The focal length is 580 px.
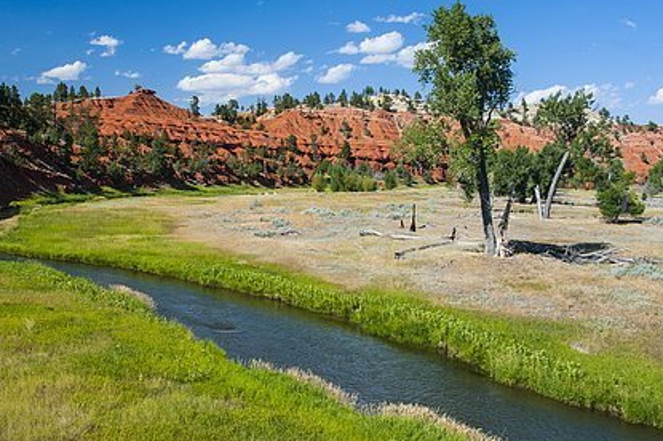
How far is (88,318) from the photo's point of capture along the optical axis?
92.8 feet

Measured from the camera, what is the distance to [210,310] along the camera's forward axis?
3753 cm

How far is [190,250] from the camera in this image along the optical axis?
56897mm

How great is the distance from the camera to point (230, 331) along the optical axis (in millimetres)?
32776

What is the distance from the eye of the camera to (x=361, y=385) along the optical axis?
25440 mm

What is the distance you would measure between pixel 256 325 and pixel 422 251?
23317 mm

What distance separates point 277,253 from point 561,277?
24.4 metres

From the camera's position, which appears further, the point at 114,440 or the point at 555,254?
the point at 555,254

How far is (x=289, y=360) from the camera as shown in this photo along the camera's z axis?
92.2ft

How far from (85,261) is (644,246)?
54.4 meters

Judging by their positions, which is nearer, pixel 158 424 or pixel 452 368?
pixel 158 424

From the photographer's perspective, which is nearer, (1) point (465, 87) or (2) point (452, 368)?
(2) point (452, 368)

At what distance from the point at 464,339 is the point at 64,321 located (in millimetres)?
19675

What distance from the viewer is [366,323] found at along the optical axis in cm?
3488

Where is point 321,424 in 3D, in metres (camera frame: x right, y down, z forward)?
(-0.31, 6.11, 17.79)

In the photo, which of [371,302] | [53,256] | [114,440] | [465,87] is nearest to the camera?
[114,440]

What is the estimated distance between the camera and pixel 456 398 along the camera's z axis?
24.8m

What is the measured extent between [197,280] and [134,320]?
17.5 meters

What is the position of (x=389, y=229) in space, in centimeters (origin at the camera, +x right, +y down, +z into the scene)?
(695, 104, 7167)

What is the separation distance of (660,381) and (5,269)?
41.6 meters

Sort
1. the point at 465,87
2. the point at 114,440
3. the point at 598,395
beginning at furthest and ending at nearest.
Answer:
1. the point at 465,87
2. the point at 598,395
3. the point at 114,440

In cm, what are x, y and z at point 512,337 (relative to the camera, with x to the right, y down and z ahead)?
(905, 589, 3016)

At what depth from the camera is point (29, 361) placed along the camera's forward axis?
20.5 metres
